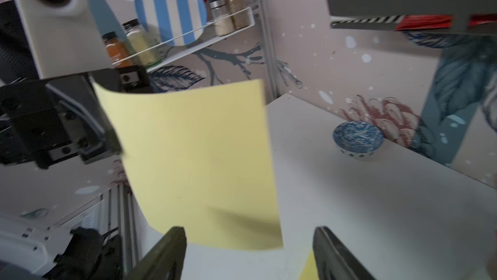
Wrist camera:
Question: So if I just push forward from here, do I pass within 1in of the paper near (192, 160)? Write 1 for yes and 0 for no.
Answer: 0

